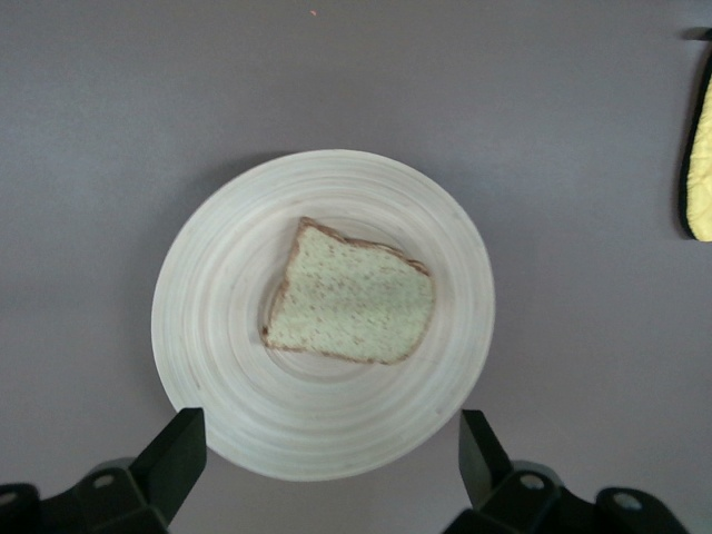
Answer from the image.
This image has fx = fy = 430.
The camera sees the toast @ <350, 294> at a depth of 38.0 centimeters.
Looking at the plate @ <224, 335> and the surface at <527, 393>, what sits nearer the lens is the plate @ <224, 335>.
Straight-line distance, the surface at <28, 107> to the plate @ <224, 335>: 22.4 centimeters.
